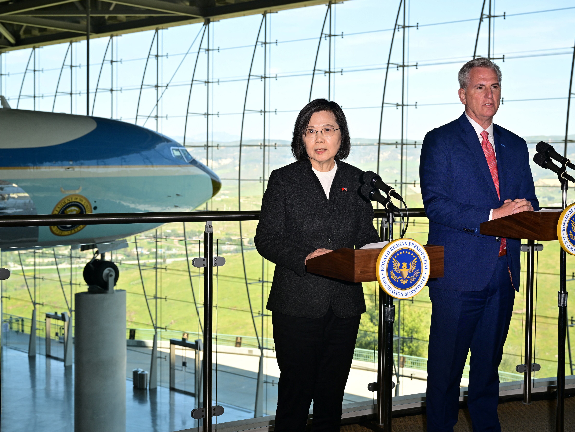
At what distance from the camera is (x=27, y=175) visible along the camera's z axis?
8068 mm

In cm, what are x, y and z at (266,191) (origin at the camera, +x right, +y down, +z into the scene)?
(-6, -7, 178)

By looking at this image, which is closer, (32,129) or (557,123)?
(32,129)

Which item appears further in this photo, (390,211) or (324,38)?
(324,38)

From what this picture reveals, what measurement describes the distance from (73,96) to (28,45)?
1.70 metres

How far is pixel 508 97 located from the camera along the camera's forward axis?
1292cm

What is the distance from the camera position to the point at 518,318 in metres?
3.12

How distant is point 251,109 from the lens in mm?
14984

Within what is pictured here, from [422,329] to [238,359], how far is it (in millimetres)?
1286

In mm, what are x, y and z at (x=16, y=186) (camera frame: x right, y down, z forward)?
(-3405, -366, 8008)

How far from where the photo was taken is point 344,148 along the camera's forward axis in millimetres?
1858

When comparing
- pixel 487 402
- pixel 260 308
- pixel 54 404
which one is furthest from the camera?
pixel 260 308

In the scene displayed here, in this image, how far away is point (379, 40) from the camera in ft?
45.6

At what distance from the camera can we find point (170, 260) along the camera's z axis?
362 centimetres

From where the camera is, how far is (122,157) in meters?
9.14

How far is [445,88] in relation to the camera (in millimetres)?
13560

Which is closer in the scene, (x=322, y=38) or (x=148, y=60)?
(x=322, y=38)

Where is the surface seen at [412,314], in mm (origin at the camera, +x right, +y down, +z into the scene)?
(2230, 1749, 11203)

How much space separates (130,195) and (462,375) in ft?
26.3

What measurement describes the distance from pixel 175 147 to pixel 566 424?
27.6 ft

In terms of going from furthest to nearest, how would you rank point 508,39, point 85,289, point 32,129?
1. point 508,39
2. point 32,129
3. point 85,289

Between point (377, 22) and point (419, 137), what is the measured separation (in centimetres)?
274

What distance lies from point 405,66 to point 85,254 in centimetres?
1104
